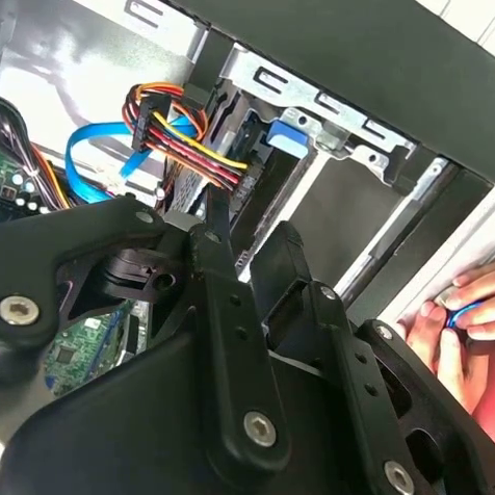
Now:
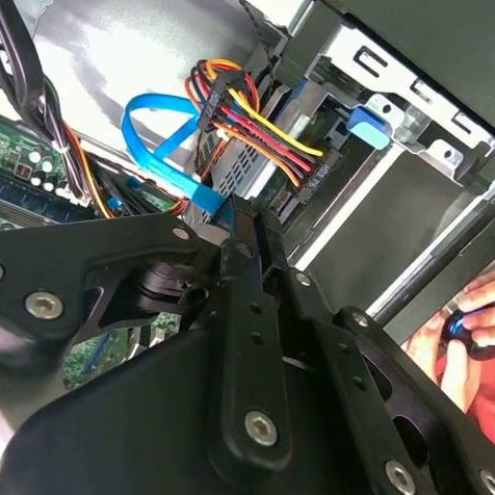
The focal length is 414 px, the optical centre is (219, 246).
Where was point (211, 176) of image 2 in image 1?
[174, 188]
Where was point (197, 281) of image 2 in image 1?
moved
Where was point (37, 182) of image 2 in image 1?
[22, 202]
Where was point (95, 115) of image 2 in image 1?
hidden
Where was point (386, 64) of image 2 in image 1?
[286, 82]
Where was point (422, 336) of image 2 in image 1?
[418, 332]
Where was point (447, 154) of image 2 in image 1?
[372, 158]
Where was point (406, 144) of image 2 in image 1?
[332, 150]
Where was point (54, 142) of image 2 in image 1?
[25, 167]
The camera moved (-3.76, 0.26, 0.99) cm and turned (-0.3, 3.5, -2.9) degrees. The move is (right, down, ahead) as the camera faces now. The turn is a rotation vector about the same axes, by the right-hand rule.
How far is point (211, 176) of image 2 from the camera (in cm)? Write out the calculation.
Same point in image 1: (174, 188)
Lens distortion: small
Without the rotation = (174, 188) rotated by (0.3, -3.5, 2.9) degrees = (151, 182)
Disparity in x = 151 − 211 = -60 px
Pixels from centre = 151 − 219 = -68 px
Depth = (focal length × move right − pixels from centre × move ahead) / disparity = (414 × (-3.76) − (-68) × 0.99) / (-60) = (-1556.64 − (-67.32)) / (-60) = -1489.32 / (-60) = 24.8 cm
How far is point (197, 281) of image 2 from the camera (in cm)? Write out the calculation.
Same point in image 1: it moved, so can't triangulate
Depth by eye ≈ 11.5 cm
